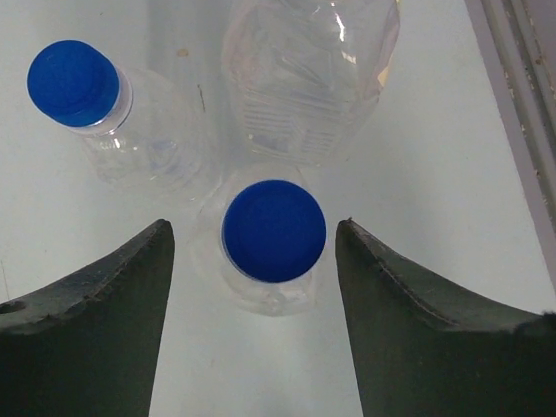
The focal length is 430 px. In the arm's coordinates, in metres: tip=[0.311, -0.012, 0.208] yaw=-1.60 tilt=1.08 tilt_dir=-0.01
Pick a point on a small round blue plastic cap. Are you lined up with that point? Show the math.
Small round blue plastic cap: pixel (274, 222)
Spot straight below the gripper: (253, 229)
Error right in the picture: about 0.007 m
Error up in the picture: about 0.000 m
Picture right, in the arm's axes = (cos(yaw), sin(yaw)) = (cos(-1.60), sin(-1.60)) = (-0.029, -1.000)
Picture up, in the arm's axes = (-sin(yaw), cos(yaw)) = (1.000, -0.029)
Move = error right * picture right + error up * picture up = 0.007 * (-0.029, -1.000) + 0.000 * (1.000, -0.029) = (0.000, -0.007) m
Goal = tip + move = (0.311, -0.012) + (0.000, -0.007) = (0.311, -0.019) m
Length of the move = sqrt(0.000^2 + (-0.007)^2) = 0.007 m
Lined up (within 0.02 m)? 0.007 < 0.02, so yes
